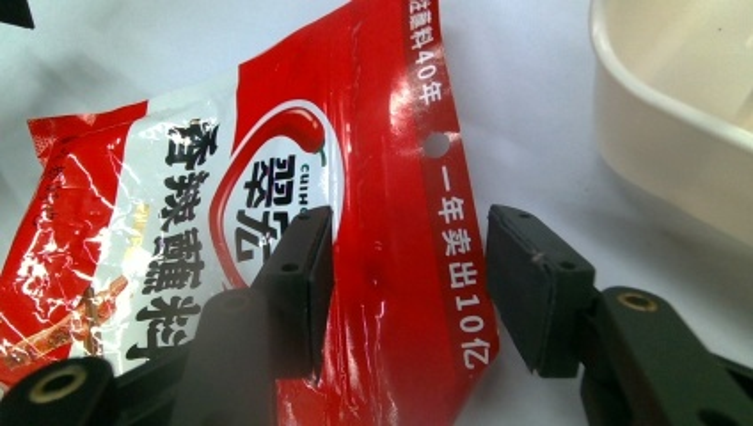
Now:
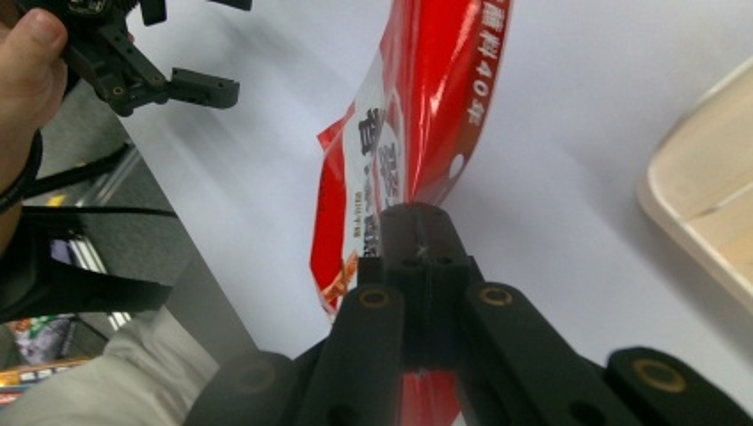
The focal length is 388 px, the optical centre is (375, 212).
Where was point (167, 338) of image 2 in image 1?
out of view
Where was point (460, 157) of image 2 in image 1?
moved
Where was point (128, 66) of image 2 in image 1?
out of view
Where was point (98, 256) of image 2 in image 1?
out of view
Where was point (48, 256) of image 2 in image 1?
out of view
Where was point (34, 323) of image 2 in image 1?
out of view
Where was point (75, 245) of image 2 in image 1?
out of view
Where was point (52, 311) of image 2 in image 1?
out of view
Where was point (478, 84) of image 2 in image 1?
moved
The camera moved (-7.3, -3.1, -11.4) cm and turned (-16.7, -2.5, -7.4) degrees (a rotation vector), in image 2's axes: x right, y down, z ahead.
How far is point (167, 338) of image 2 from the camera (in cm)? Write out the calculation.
Match in image 1: out of view, so can't triangulate
Estimated depth ≈ 46.1 cm
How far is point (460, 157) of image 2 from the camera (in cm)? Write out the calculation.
Match in image 1: it moved, so can't triangulate
Estimated depth ≈ 12.2 cm
